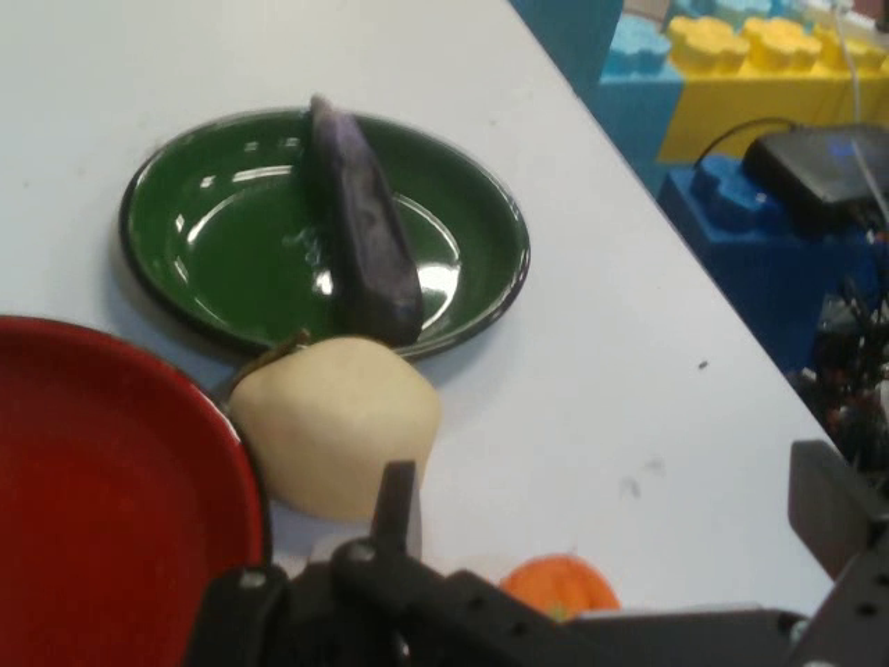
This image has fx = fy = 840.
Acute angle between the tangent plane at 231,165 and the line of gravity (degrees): 48°
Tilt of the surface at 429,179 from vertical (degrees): 49°
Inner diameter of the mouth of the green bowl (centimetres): 21.3 cm
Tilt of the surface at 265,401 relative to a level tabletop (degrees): 55°
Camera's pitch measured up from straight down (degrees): 47°
